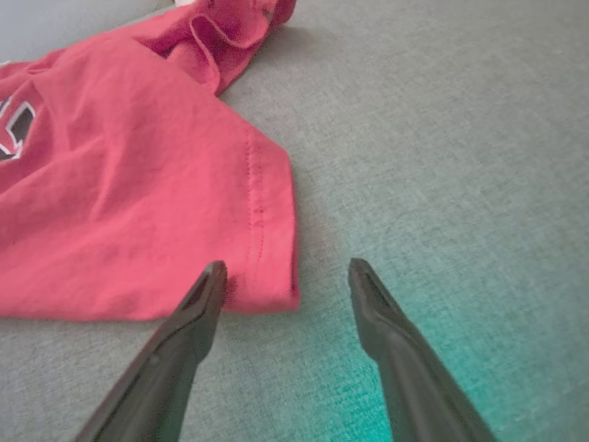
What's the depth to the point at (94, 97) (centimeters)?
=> Somewhere near 13.9 cm.
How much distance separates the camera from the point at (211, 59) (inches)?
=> That's 6.9 in.
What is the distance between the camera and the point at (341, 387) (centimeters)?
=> 9.1 cm.
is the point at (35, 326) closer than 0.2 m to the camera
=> yep
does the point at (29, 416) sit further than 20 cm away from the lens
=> nope
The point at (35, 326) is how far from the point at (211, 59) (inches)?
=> approx 6.2 in
